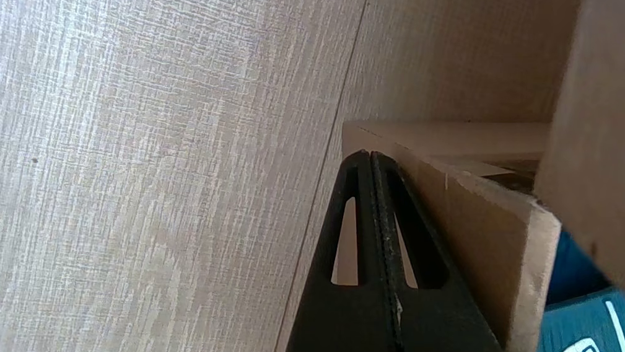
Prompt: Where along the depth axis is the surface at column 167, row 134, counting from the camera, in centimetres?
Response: Roughly 17.4 cm from the viewpoint.

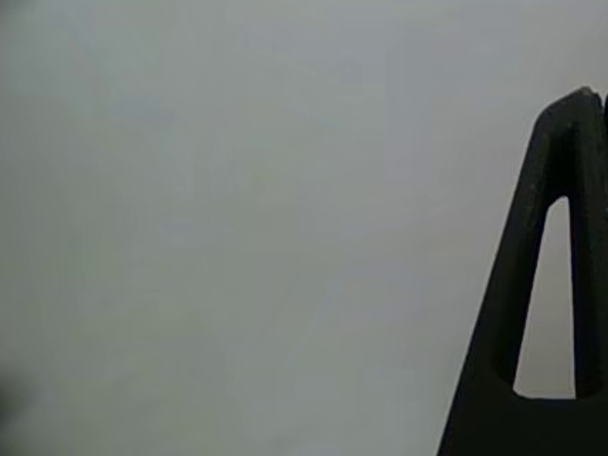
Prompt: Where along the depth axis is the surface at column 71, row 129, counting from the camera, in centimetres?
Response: Roughly 51.9 cm from the viewpoint.

